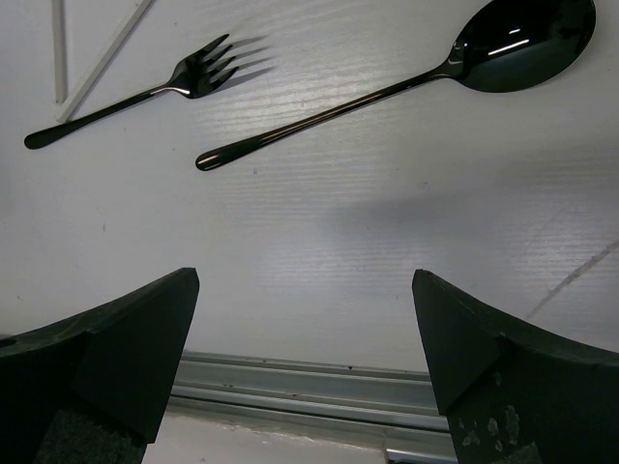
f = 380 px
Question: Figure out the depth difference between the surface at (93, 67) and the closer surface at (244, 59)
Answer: 35 millimeters.

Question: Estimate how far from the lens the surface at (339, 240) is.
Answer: 226 millimeters.

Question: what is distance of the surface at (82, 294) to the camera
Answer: 330 millimeters.

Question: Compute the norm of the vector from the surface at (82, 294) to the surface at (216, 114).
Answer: 218 millimeters.

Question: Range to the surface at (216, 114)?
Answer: 227 millimeters.

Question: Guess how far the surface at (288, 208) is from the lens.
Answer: 231 millimeters.

